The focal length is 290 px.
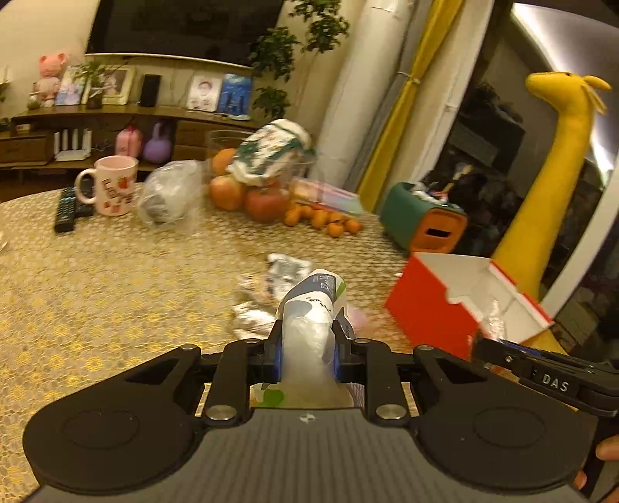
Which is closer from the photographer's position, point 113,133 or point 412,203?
point 412,203

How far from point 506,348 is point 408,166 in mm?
1703

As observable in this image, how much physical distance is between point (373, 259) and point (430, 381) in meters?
0.553

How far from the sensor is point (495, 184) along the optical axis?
81.39 inches

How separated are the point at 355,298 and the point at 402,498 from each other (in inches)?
17.66

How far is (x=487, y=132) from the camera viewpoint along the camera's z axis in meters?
1.734

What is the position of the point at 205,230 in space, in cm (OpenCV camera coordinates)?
(-18.7, -5.1, 51.3)

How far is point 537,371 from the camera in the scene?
13.8cm

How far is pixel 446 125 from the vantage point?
146.2cm

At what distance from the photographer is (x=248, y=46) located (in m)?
1.428

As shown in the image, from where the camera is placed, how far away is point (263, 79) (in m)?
1.601

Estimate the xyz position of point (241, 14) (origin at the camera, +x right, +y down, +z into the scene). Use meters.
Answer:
(-0.397, -1.480, 1.273)

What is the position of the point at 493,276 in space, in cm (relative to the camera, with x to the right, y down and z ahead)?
(41.1, 4.2, 54.2)

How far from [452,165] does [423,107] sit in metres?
0.521

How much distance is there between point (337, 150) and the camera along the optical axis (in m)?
1.742

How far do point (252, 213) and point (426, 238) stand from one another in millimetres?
400

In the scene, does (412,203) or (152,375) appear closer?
(152,375)

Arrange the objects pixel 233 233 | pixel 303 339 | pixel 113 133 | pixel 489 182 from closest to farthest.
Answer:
pixel 303 339, pixel 233 233, pixel 113 133, pixel 489 182

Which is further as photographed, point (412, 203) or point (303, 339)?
point (412, 203)

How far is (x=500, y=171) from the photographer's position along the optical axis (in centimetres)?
200.1

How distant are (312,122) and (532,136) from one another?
2.011 metres

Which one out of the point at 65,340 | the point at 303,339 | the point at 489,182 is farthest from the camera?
the point at 489,182

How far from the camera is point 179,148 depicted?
1436 mm
